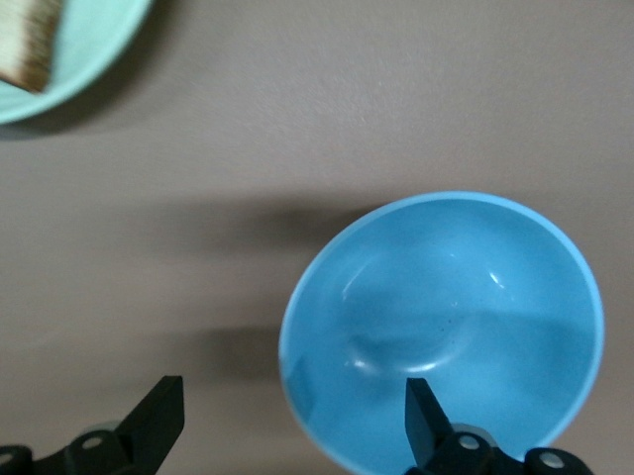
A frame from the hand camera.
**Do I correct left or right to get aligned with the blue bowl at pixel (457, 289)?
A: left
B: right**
B

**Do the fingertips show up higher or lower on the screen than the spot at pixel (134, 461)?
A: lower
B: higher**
B

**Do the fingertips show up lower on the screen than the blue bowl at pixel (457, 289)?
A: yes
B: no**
A

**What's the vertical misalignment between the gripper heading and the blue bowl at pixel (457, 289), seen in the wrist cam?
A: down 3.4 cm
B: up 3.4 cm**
B

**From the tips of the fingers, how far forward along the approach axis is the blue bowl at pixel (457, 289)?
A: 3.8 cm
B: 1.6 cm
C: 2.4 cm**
A

